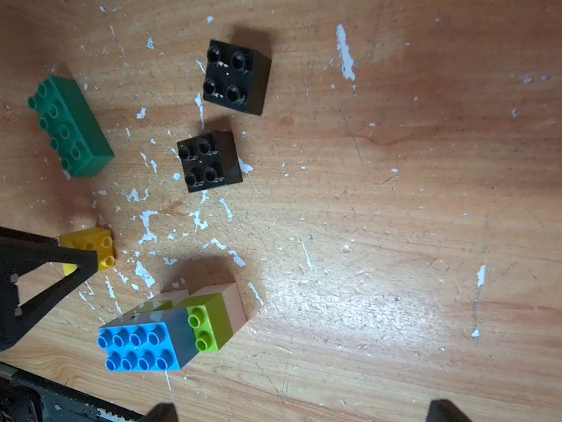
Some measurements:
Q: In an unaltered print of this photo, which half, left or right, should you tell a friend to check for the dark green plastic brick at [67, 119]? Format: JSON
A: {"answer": "left"}
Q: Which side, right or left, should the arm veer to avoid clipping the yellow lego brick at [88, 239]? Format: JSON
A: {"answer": "right"}
